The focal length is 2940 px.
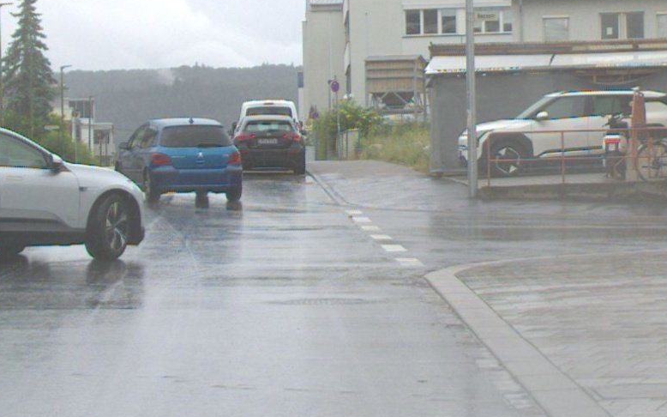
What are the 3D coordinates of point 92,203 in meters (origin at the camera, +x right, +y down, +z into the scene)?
(-2.67, -0.05, 32.49)

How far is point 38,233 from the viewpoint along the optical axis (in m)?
32.1

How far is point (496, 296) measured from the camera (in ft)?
81.3

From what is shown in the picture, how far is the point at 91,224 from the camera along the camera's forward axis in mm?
32533

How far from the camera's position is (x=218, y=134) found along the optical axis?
5232 cm

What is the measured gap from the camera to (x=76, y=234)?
32344 millimetres

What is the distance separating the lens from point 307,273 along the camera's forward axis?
232 ft

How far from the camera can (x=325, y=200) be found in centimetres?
7061

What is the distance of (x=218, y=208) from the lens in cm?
5226

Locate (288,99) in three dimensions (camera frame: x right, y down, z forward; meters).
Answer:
(-1.18, -2.85, 77.08)

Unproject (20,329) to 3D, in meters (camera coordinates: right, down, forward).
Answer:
(-3.38, 1.29, 31.75)

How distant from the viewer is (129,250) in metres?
33.0
